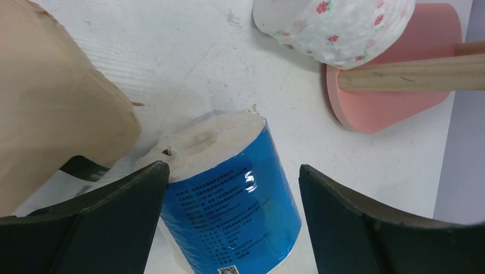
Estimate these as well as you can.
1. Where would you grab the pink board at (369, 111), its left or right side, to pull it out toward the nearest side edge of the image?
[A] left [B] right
B
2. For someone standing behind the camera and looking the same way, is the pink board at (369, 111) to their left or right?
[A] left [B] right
B
